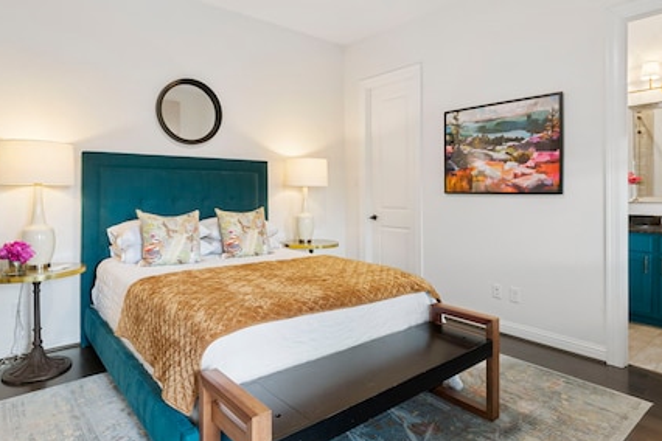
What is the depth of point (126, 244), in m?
3.082
